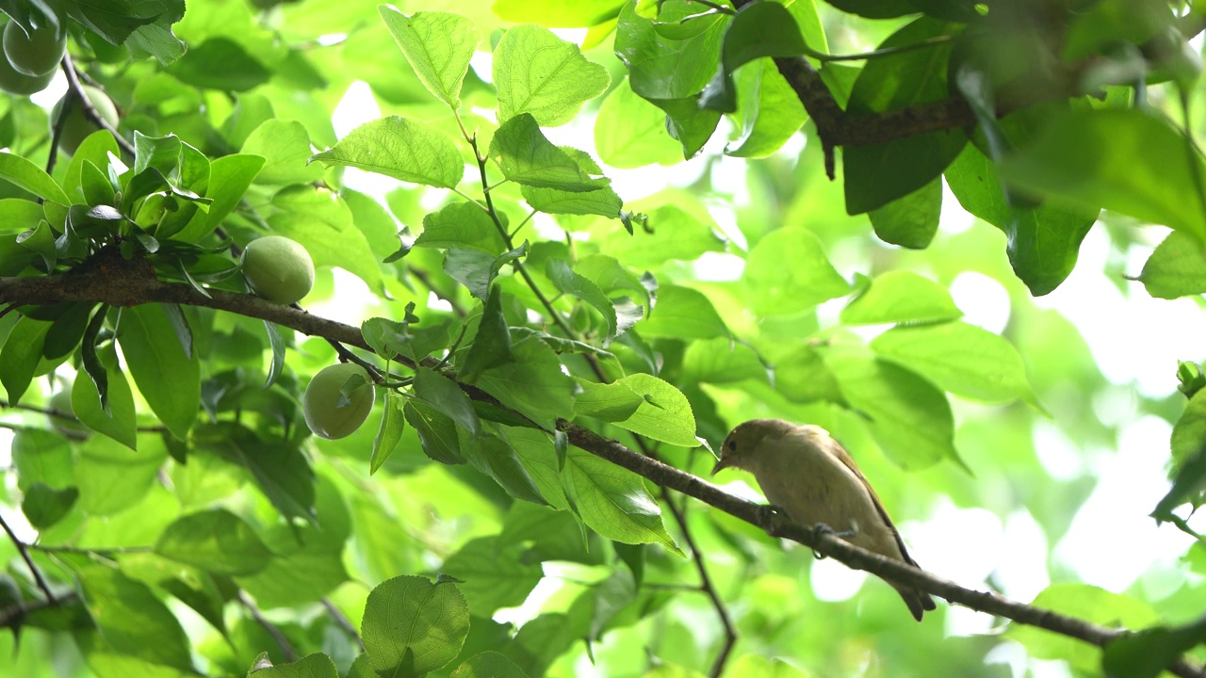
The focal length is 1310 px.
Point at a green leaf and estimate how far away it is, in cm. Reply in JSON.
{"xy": [890, 94], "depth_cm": 40.7}
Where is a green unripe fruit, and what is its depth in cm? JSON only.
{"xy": [330, 399], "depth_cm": 42.3}
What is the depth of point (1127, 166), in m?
0.321
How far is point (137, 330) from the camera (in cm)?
45.6
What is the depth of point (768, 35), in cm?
37.5
